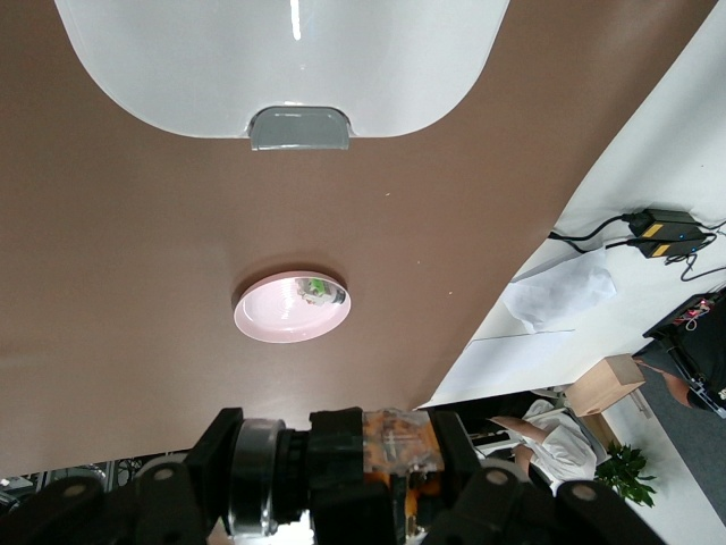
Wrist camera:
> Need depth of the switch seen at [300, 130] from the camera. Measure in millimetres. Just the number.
279
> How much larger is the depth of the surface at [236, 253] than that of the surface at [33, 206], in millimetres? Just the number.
127
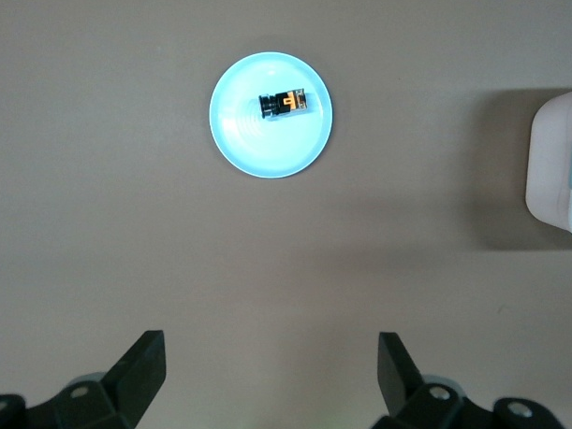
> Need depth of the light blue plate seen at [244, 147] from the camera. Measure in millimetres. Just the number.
569
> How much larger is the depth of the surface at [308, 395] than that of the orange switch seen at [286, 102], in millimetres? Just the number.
118
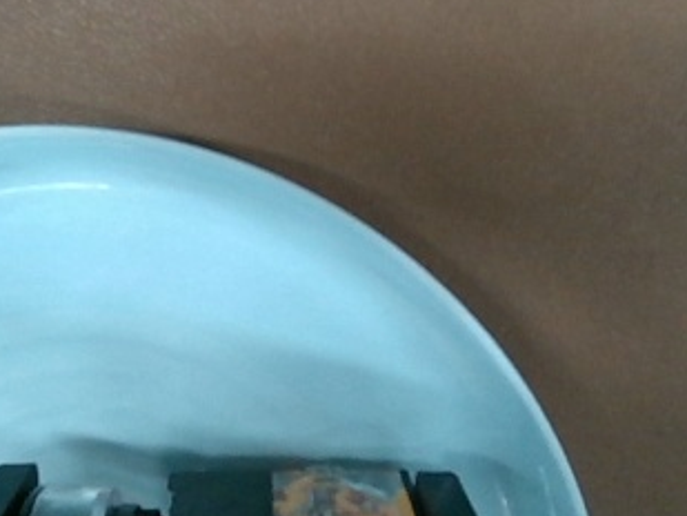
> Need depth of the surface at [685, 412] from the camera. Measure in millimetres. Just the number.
164
